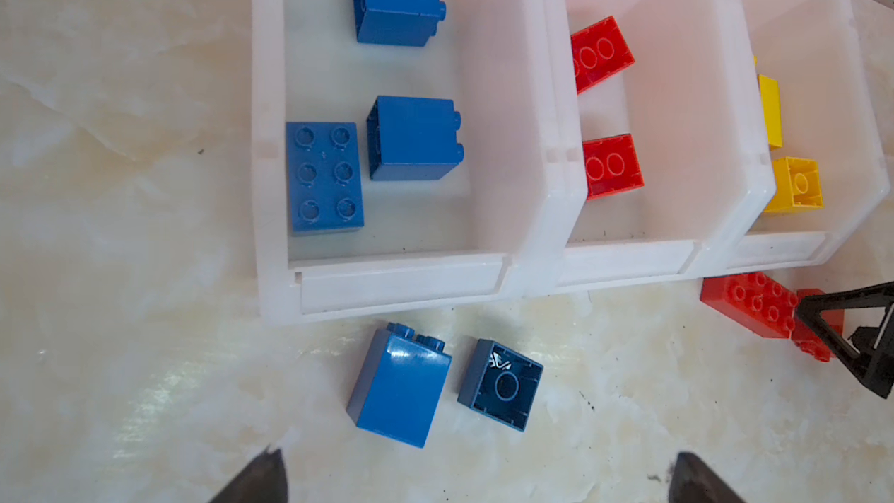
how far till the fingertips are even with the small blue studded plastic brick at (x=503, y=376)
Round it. 12 cm
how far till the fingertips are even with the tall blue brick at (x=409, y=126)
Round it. 15 cm
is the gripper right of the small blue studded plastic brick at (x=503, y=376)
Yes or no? no
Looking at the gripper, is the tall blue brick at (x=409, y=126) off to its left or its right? left
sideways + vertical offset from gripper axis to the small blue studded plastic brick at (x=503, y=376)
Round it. right: 1 cm; down: 9 cm
